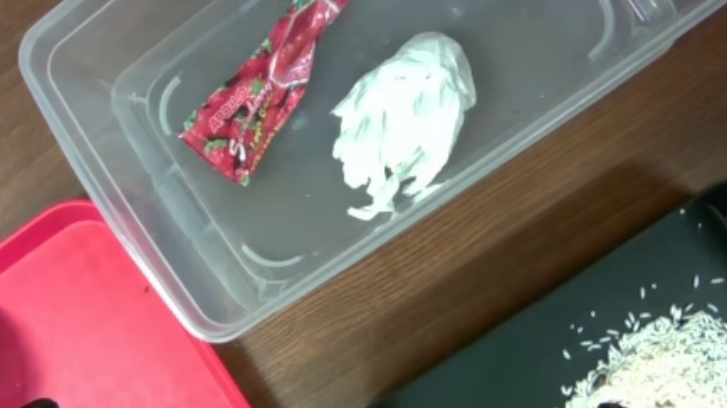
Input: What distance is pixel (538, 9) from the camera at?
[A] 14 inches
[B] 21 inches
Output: [A] 14 inches
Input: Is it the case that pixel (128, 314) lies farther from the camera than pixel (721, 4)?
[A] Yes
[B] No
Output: [A] Yes
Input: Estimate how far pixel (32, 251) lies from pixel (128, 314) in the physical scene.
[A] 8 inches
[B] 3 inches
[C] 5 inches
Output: [B] 3 inches
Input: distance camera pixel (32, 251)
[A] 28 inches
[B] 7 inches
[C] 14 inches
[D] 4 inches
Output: [C] 14 inches
